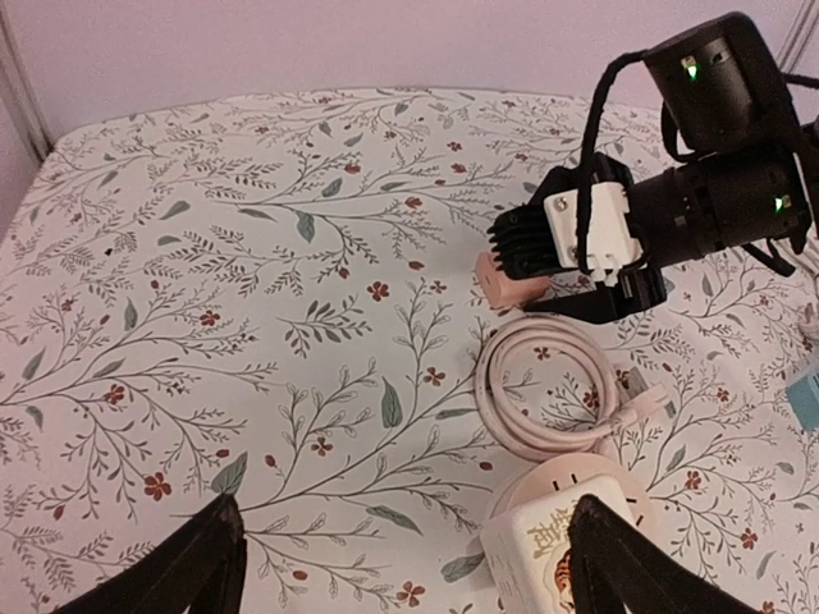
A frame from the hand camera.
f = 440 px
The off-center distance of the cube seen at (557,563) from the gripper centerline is 6.0 cm right.
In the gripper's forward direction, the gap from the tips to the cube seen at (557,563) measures 2.7 cm.
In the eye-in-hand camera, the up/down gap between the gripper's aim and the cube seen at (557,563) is 6.9 cm down.
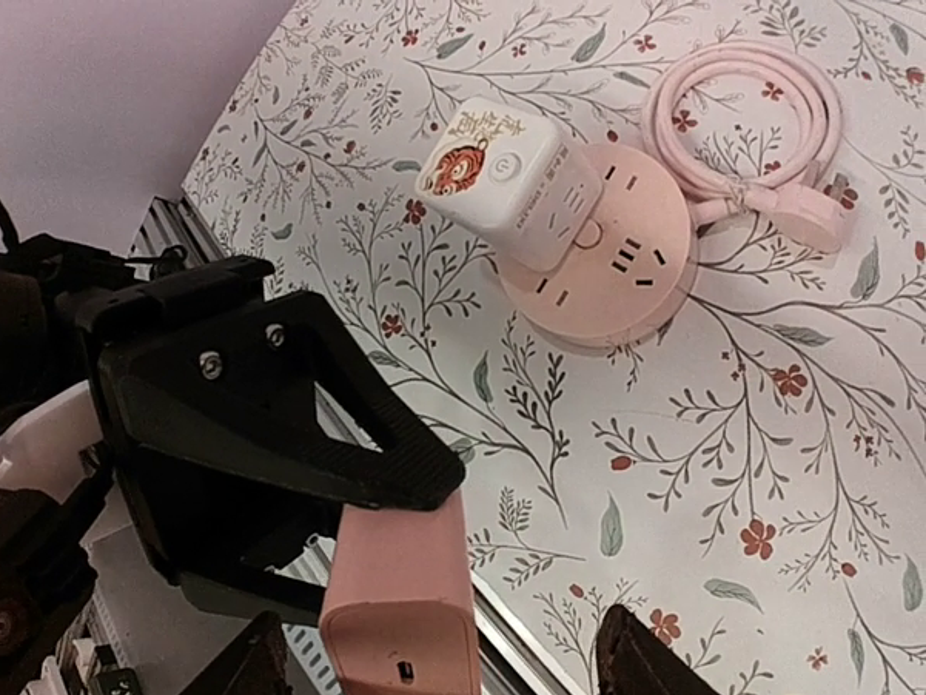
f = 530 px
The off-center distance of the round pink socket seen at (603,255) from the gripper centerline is 7.8 cm right.
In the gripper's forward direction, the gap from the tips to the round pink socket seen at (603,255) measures 17.0 cm.
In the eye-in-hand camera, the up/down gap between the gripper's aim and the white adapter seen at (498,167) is 7.6 cm up.
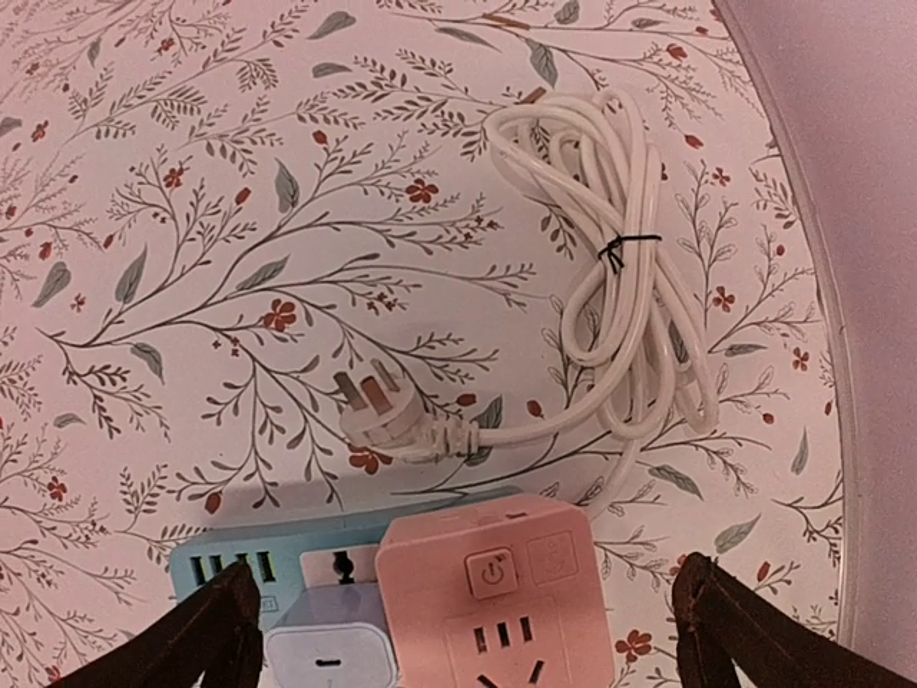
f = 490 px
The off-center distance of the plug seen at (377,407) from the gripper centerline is 3.2 cm left.
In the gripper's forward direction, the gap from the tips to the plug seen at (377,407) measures 9.3 cm.
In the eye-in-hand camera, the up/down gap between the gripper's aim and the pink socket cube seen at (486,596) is 2.2 cm down.
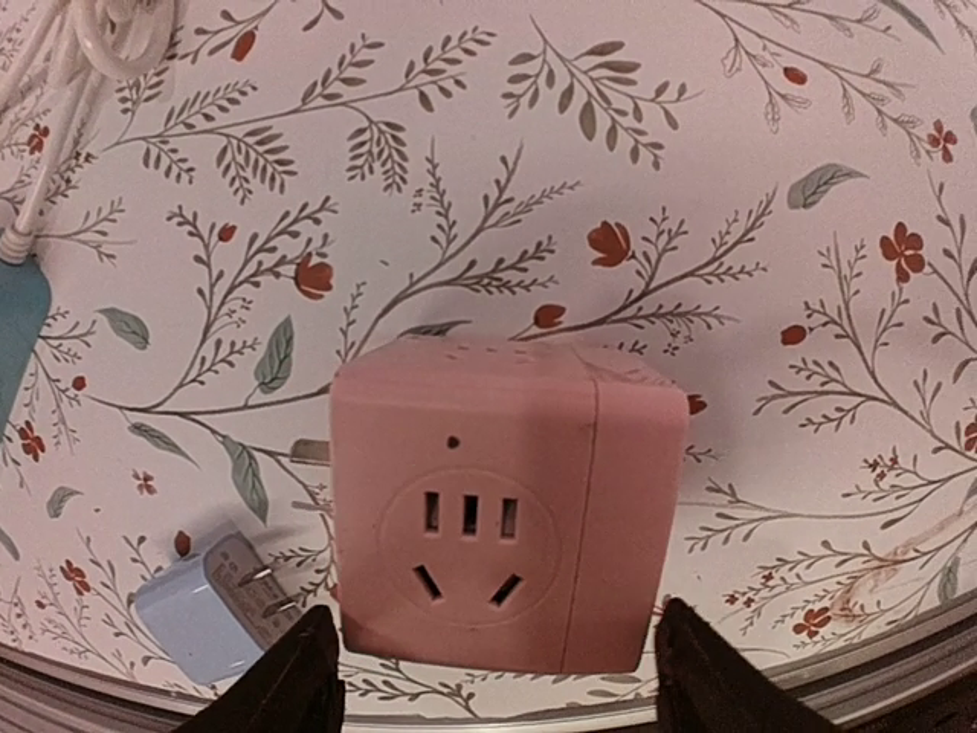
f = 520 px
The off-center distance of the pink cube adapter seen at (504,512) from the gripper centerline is 0.1 cm right.
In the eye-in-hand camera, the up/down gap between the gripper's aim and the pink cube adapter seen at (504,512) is 3.3 cm up.
